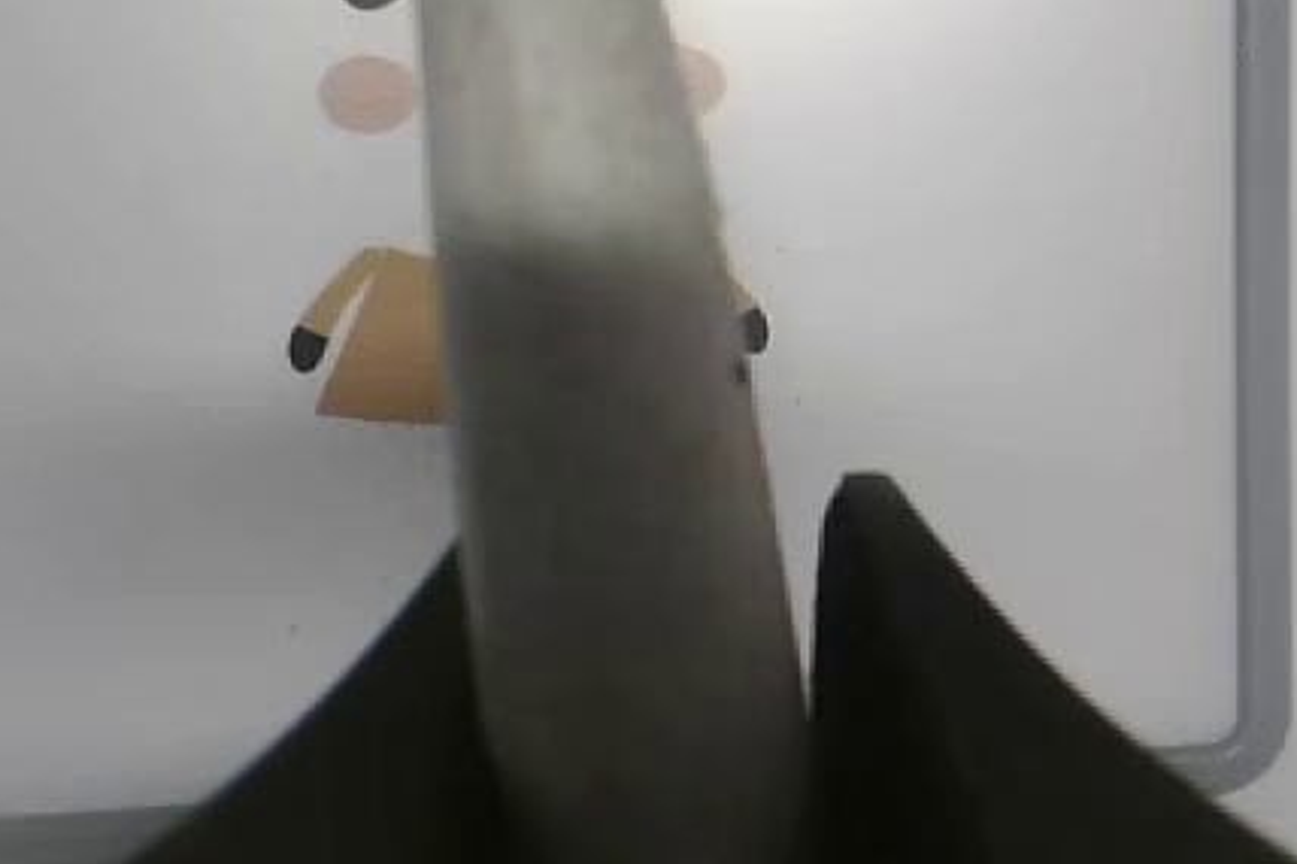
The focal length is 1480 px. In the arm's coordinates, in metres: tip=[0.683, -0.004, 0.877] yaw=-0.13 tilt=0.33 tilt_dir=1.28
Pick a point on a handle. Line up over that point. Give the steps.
Handle: pixel (568, 277)
Where the gripper would land: (695, 590)
Offset right in the image ~ -0.010 m
Offset up in the image ~ 0.029 m
Image right, in the arm's axes = (cos(yaw), sin(yaw)) = (cos(-0.13), sin(-0.13)) = (0.992, -0.130)
Image up, in the arm's axes = (-sin(yaw), cos(yaw)) = (0.130, 0.992)
Move = offset right * image right + offset up * image up = -0.010 * (0.992, -0.130) + 0.029 * (0.130, 0.992) = (-0.006, 0.030) m
Goal = tip + move = (0.683, -0.004) + (-0.006, 0.030) = (0.677, 0.026) m
Length of the move = sqrt((-0.006)**2 + 0.030**2) = 0.031 m
Lined up already (within 0.02 m)? 0.031 >= 0.02, so no
